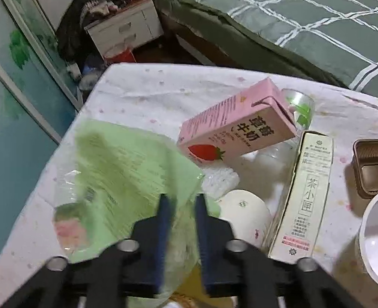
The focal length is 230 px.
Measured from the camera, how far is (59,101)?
53.99 inches

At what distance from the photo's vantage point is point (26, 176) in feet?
2.093

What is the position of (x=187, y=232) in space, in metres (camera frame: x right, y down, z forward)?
(-0.001, 0.039, 0.110)

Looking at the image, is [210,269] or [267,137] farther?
[267,137]

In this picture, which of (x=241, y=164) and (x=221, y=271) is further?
(x=241, y=164)

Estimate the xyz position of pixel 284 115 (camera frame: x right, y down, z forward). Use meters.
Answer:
(0.084, -0.033, 0.188)

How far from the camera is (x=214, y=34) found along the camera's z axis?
3.520 ft

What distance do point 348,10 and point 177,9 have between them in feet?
3.501

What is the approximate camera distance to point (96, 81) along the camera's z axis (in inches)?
69.52

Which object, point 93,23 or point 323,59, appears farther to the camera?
point 93,23

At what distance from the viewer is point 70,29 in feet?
5.080

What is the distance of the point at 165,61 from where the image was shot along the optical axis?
1.762 metres

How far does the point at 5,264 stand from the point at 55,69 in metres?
1.509

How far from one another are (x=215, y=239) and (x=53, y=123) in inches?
52.33

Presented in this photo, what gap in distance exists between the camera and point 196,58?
1582mm

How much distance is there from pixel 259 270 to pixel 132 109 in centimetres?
34.2

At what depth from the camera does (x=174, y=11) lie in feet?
4.539
